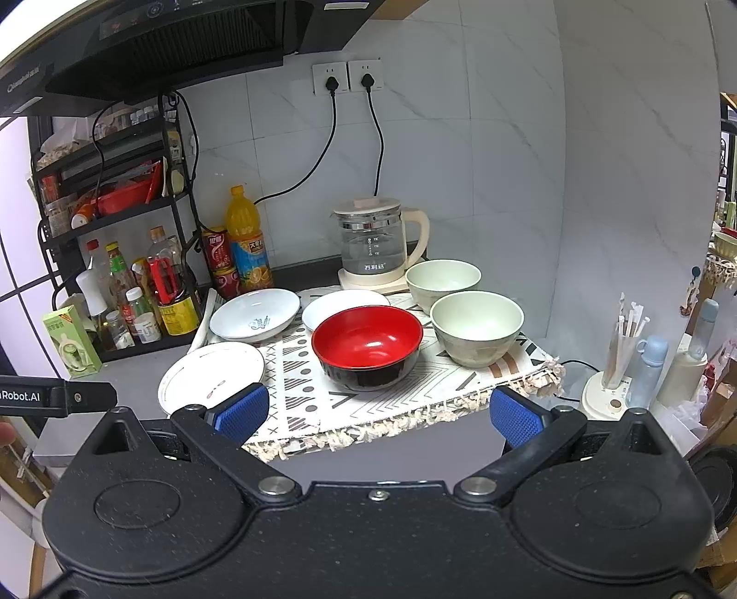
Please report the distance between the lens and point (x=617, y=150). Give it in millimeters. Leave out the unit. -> 733
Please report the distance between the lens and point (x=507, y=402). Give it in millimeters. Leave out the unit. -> 113
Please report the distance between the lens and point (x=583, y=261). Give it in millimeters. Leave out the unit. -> 1003
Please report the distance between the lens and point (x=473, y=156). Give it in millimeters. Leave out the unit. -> 870
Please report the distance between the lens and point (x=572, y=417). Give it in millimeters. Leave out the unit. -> 81
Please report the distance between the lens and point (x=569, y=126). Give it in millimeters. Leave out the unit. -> 880
